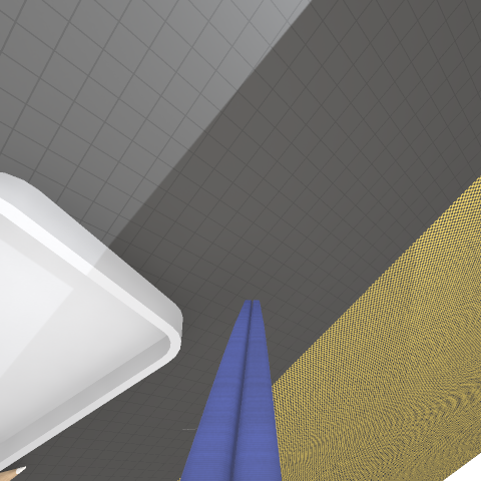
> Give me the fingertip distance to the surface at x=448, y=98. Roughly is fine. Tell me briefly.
Straight-line range from the fingertips to the surface at x=448, y=98: 6 inches.
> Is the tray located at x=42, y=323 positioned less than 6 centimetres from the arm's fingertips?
no
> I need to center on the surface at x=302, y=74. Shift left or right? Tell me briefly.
With the gripper as reference, the surface at x=302, y=74 sits to the right.
